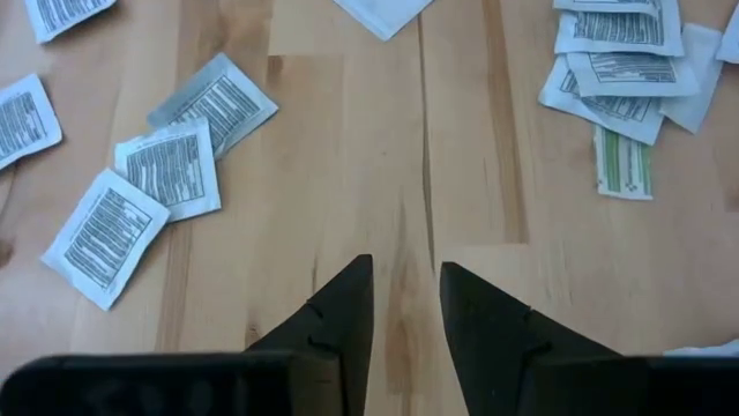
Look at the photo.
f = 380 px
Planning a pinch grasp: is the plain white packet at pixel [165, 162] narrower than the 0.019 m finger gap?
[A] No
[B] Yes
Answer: A
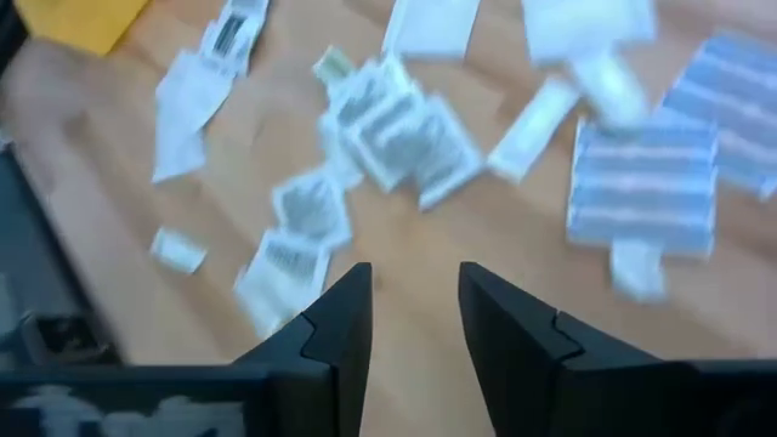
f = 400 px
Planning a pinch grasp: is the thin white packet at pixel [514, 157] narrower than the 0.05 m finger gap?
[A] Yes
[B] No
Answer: A
